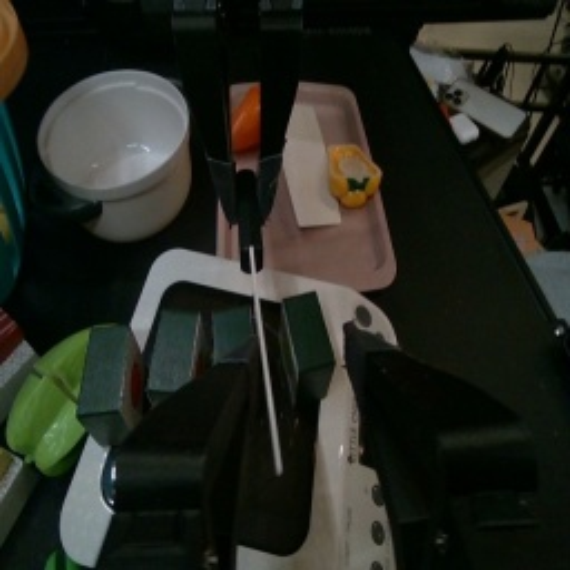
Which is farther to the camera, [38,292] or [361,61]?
[361,61]

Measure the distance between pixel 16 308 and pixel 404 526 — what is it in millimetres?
286

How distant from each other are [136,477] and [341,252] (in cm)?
25.8

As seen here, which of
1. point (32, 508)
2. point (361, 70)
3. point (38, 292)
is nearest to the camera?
point (32, 508)

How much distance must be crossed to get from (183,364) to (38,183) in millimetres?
168

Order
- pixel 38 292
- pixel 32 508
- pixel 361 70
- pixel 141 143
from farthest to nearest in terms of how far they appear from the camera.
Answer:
pixel 361 70 > pixel 141 143 > pixel 38 292 > pixel 32 508

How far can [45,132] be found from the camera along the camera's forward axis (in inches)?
11.03

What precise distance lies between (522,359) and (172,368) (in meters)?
0.265

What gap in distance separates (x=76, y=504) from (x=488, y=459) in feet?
0.659

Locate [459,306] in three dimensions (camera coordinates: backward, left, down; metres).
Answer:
(-0.295, -0.147, 0.012)

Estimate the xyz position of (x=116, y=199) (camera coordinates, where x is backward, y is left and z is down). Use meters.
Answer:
(-0.262, 0.128, -0.050)

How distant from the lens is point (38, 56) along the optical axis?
40.8 cm

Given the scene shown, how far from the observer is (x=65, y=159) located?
29.6cm

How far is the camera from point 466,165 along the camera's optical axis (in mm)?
378

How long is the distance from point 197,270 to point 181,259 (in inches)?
0.59

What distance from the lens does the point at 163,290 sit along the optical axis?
0.808 ft

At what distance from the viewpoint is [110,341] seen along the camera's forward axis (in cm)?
18.9

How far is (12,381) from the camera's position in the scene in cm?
21.8

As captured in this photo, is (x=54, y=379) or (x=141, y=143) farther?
(x=141, y=143)

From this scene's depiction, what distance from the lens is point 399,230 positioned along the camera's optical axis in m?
0.328

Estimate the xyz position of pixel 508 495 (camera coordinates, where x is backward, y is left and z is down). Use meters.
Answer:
(-0.070, -0.045, 0.032)

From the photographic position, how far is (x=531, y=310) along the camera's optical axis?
298mm

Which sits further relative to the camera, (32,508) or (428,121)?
(428,121)
